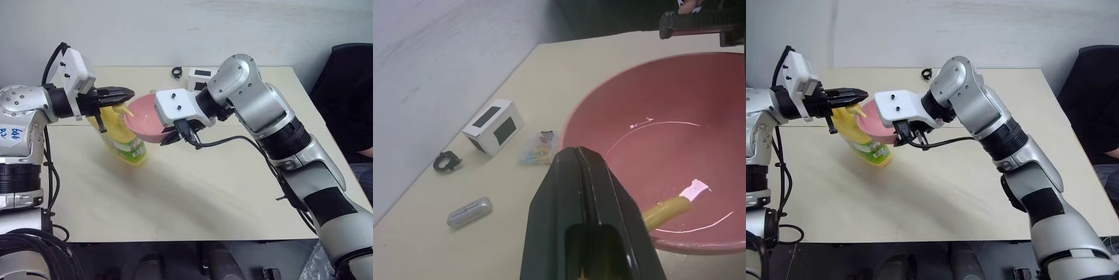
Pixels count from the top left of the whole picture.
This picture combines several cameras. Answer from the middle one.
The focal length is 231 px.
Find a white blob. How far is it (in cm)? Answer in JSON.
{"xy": [694, 188], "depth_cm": 15.6}
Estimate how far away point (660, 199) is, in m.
0.156
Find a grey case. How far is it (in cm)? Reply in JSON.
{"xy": [470, 211], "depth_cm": 38.0}
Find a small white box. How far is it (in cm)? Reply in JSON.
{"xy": [492, 126], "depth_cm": 47.1}
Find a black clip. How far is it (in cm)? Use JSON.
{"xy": [446, 161], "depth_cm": 53.6}
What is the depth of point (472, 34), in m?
0.659
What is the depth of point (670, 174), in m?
0.171
